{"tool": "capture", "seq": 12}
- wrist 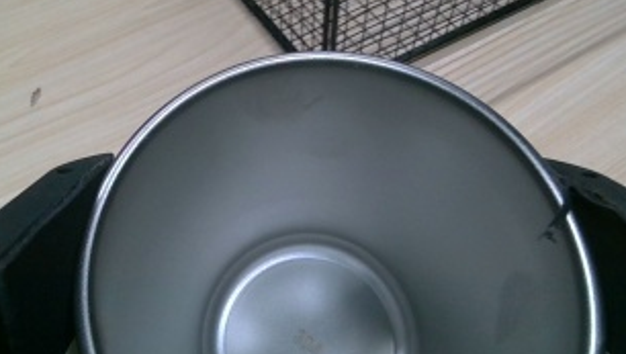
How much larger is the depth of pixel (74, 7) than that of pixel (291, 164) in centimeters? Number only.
21
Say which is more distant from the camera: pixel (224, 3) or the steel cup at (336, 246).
pixel (224, 3)
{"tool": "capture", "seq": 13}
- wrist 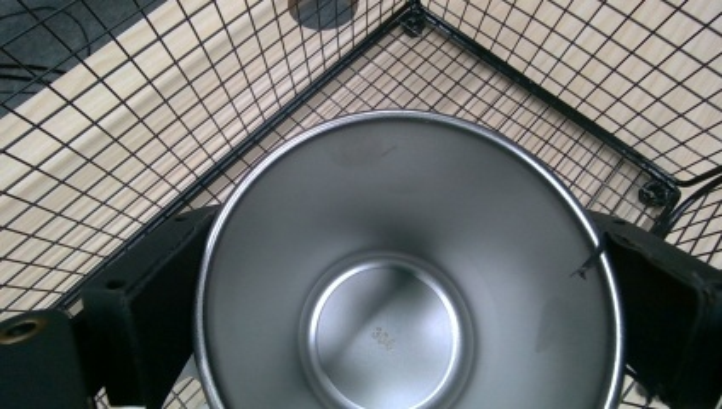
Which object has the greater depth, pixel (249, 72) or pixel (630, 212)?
pixel (249, 72)
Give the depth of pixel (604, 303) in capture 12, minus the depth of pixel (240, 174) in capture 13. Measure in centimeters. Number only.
-13
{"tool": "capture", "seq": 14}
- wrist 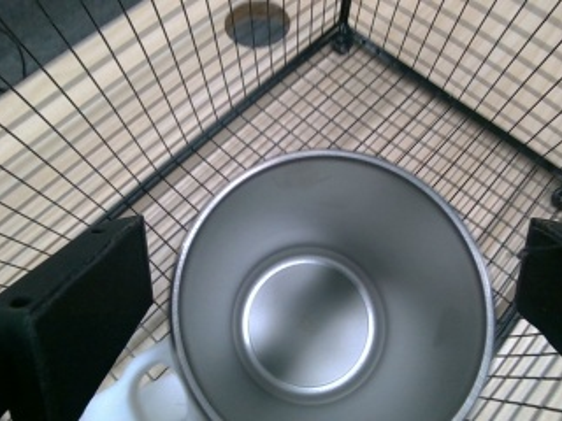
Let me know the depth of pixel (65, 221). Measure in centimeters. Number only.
23
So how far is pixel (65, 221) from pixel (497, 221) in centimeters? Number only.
26
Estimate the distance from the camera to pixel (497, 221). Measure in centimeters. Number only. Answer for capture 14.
22
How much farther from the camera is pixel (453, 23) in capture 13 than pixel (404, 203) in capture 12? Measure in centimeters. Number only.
15
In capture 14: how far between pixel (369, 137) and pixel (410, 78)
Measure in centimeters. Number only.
6
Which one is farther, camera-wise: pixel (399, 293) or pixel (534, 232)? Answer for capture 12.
pixel (399, 293)
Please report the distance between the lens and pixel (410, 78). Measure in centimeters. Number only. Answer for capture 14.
26
